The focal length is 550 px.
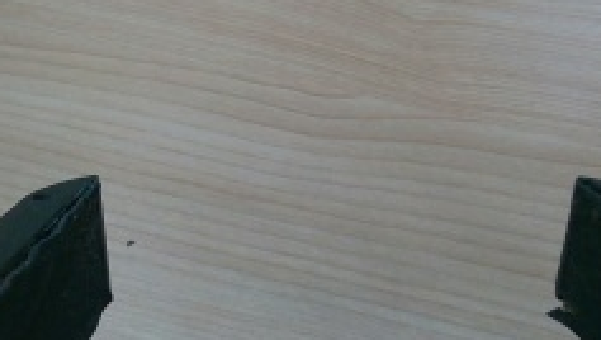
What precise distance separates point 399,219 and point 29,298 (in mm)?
117

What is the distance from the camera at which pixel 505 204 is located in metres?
0.171

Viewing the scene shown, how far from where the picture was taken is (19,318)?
0.219 feet

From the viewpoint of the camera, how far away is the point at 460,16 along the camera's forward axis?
22.2 cm

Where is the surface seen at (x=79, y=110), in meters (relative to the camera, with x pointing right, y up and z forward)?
(-0.077, 0.021, 0.189)

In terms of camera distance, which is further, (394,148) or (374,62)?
(374,62)

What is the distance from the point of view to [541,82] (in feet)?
0.660

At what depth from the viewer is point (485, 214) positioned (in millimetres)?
168

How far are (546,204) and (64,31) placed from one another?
18.5 centimetres

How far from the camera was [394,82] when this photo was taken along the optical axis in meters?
0.200

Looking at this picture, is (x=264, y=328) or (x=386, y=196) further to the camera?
(x=386, y=196)

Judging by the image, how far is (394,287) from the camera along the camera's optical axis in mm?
154

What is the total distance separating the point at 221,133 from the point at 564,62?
130mm

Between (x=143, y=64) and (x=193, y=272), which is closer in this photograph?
(x=193, y=272)

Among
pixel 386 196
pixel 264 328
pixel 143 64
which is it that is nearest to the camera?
pixel 264 328

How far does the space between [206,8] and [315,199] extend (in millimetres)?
100

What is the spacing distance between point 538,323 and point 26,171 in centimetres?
15.8

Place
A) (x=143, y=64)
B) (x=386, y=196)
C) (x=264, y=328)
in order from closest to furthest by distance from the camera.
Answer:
(x=264, y=328)
(x=386, y=196)
(x=143, y=64)

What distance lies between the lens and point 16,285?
2.60 inches

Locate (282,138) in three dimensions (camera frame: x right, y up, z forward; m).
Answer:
(-0.006, 0.010, 0.184)

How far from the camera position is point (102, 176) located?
0.173 meters

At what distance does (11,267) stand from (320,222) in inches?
4.22

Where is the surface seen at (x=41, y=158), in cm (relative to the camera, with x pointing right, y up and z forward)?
(-8.4, 0.4, 17.6)
